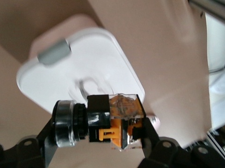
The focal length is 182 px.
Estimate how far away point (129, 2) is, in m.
0.511
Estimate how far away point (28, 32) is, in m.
0.470
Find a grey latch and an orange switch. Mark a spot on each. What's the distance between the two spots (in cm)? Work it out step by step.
Grey latch: at (54, 50), depth: about 35.2 cm
Orange switch: at (115, 122), depth: about 12.6 cm
Difference across the image: about 13.1 cm
Depth difference = 35.2 - 12.6 = 22.6 cm
Distance = sqrt(difference across the image^2 + depth difference^2) = sqrt(13.1^2 + 22.6^2) = 26.1 cm
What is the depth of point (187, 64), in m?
0.762
